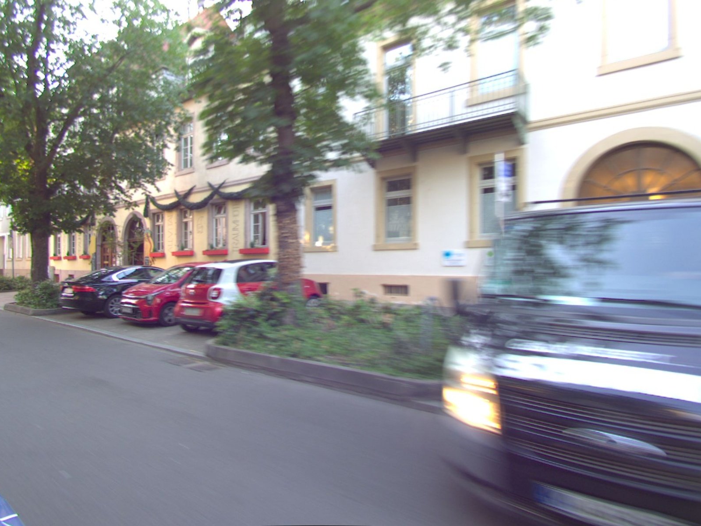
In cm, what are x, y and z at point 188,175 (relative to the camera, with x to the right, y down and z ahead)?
(-716, -377, 1886)

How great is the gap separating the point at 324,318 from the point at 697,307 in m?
6.07

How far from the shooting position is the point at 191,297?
8826mm

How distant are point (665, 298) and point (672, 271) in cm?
84

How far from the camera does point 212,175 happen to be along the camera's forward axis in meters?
17.9

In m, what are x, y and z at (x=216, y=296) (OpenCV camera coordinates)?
(-2.72, 0.67, 8.70)

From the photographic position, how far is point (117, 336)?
29.7 ft

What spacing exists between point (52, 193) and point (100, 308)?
4.58 meters

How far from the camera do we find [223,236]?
59.0 feet

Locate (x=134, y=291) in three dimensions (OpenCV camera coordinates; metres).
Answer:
(-5.20, 0.67, 10.21)

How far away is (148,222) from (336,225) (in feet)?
38.6

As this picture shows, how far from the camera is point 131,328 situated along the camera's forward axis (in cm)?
1003

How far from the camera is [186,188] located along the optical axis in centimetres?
1901

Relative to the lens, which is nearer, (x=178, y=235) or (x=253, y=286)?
(x=253, y=286)

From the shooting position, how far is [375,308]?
10009 mm

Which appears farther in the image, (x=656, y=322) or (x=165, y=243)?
(x=165, y=243)

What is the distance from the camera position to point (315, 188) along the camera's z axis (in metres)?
7.42

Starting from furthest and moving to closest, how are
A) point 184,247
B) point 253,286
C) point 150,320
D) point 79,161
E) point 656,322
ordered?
point 184,247 > point 79,161 > point 150,320 > point 253,286 > point 656,322

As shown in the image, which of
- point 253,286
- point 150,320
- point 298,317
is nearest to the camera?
point 298,317

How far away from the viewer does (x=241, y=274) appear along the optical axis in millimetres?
8995

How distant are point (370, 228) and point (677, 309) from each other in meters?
10.8

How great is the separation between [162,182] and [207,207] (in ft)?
12.5

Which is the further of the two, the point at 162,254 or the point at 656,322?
the point at 162,254
